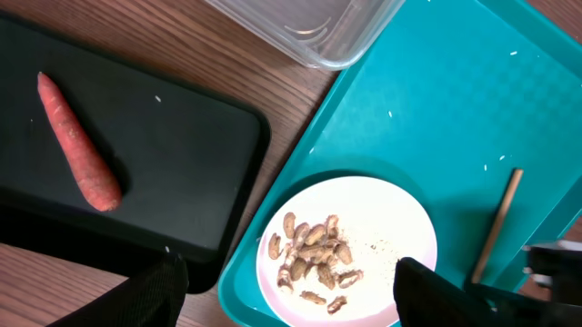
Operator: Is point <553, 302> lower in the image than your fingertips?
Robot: yes
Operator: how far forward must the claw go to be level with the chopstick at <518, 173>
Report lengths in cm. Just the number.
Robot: 20.3
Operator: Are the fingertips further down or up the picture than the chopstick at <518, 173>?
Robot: down
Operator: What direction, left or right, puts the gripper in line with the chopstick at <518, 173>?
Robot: right
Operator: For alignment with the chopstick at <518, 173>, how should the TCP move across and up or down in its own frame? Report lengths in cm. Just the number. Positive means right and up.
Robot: (24.0, -7.2)
